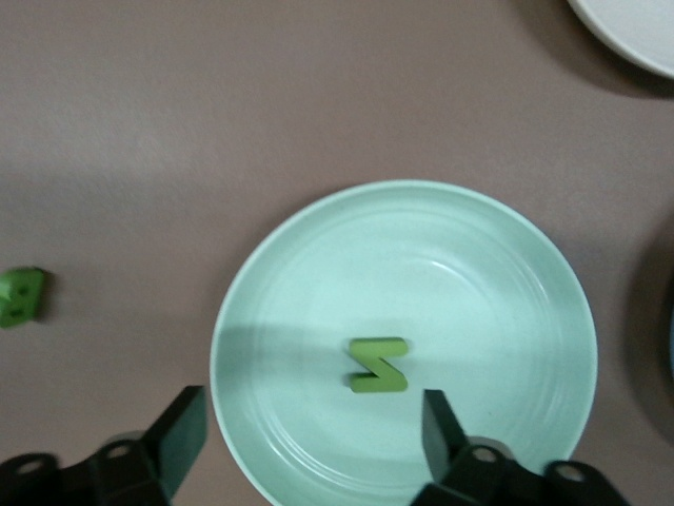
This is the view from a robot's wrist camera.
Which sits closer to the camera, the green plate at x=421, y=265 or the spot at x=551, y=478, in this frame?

the spot at x=551, y=478

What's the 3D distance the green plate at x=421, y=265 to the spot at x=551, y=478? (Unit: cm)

13.2 centimeters

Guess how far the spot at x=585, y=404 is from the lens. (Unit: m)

0.212 meters

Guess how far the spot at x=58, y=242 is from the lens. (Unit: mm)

222 millimeters

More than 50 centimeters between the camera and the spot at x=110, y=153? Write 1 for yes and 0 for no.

0

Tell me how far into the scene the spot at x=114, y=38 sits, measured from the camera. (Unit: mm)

208 millimeters

